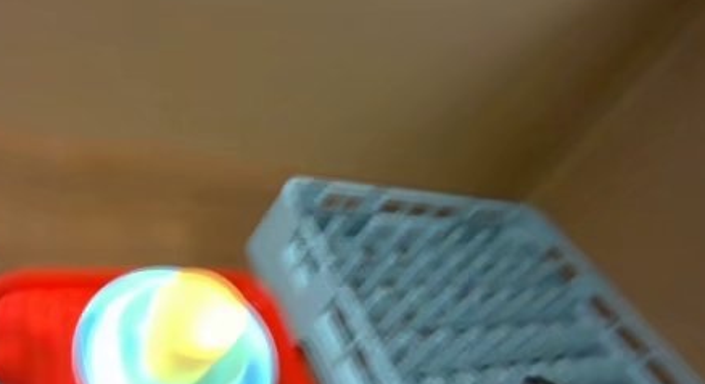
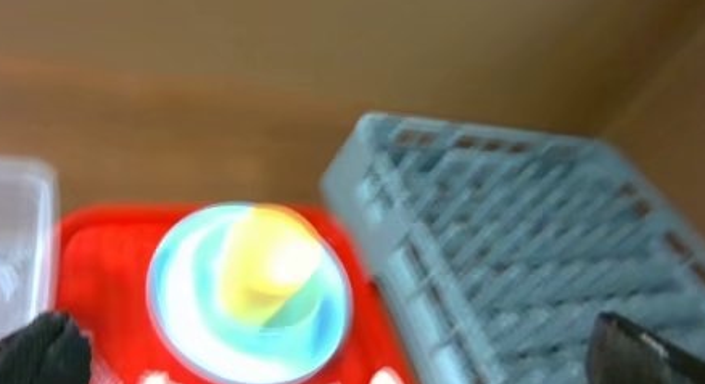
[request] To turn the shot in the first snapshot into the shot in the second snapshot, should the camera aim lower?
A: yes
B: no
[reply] A
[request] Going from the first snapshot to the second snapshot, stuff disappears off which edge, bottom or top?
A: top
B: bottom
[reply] A
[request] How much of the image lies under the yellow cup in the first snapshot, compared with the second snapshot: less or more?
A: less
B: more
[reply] A
